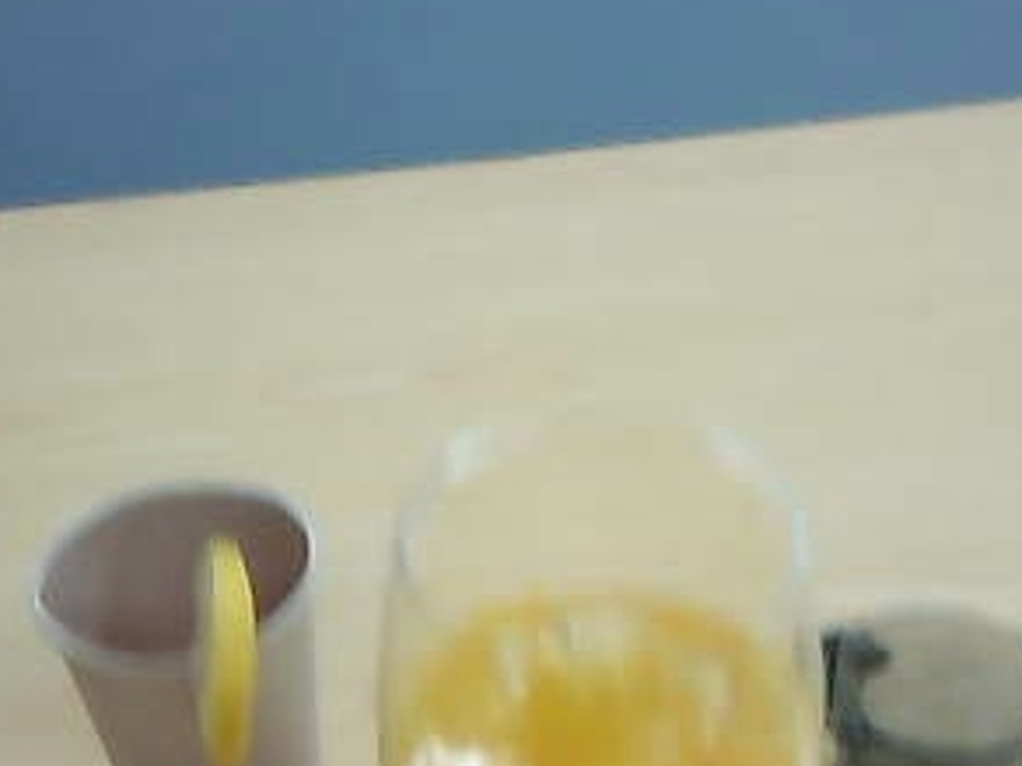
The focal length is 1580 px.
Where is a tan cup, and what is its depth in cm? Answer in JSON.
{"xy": [183, 673], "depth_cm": 37.9}
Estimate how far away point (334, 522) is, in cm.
57.0
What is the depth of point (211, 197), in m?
0.769
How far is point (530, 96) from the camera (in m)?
1.815
